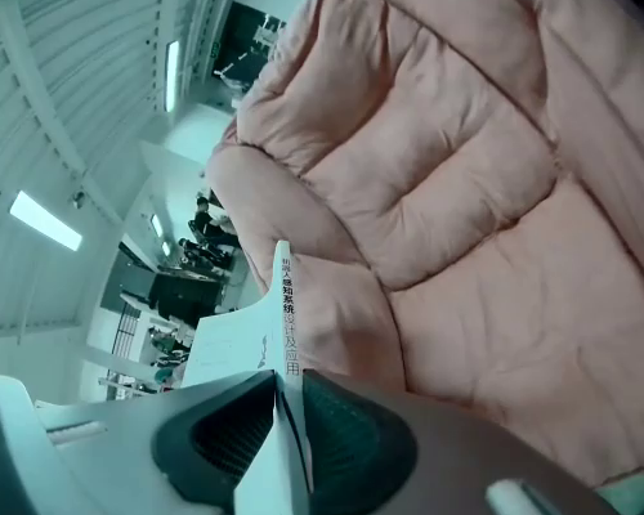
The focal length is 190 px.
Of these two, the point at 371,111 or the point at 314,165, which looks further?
the point at 314,165

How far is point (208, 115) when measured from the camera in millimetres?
2865

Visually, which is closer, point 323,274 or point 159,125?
point 323,274

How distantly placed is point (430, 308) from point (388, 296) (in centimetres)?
8.6

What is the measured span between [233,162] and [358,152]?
24.6 cm

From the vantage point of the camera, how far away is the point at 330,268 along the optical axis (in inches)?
13.49

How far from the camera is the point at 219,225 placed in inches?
118.54

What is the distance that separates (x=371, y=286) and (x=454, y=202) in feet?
0.633

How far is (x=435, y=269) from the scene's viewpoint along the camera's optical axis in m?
0.327

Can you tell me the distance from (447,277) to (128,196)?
4473mm

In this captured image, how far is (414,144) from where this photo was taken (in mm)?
280

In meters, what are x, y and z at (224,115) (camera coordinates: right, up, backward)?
(-1.744, 2.798, -3.056)

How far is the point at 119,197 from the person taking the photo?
223.3 centimetres

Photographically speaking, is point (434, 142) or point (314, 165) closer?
point (434, 142)

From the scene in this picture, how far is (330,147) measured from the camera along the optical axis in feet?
1.096

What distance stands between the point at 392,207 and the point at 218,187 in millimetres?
351

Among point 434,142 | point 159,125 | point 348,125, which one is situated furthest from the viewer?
point 159,125

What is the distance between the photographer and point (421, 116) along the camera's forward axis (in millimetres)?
254

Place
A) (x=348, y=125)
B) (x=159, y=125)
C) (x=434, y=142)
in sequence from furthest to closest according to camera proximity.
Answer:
1. (x=159, y=125)
2. (x=348, y=125)
3. (x=434, y=142)

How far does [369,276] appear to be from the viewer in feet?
1.196

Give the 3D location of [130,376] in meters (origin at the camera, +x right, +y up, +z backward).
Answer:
(-3.082, -1.938, -1.927)

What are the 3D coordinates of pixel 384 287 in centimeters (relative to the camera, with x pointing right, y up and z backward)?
(12.2, -5.7, -37.5)

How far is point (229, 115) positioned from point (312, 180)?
164.43 inches
